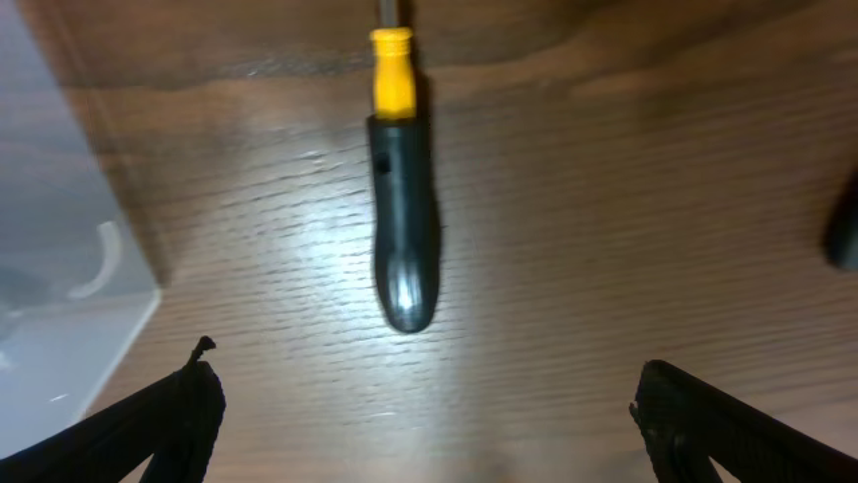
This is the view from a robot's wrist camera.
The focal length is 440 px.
Q: With 100 mm more along my pointing direction, would I still be short of the screwdriver seen at column 406, row 256? Reply YES or NO.
A: NO
Q: How far should the hand move laterally to line up with the screwdriver seen at column 406, row 256 (millimeters)? Just the number. Use signs: + is right.
A: -6
